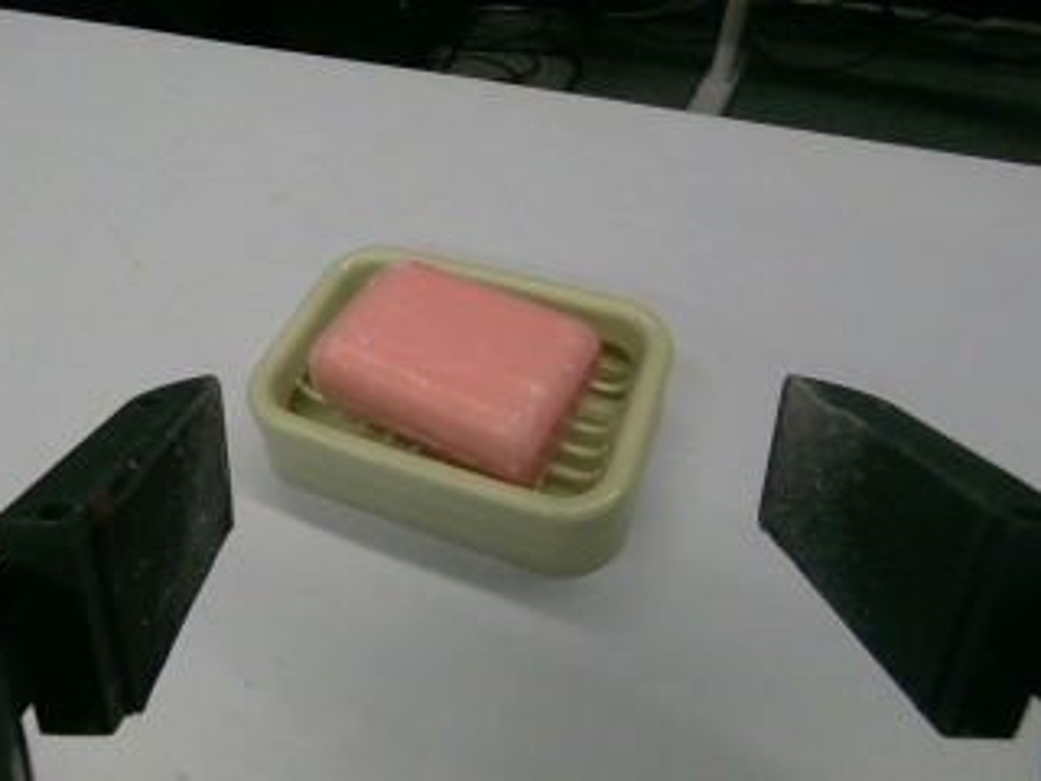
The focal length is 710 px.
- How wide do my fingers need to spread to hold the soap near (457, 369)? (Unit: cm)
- Something like 7.6 cm.
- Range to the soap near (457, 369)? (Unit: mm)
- It's 203 mm away.
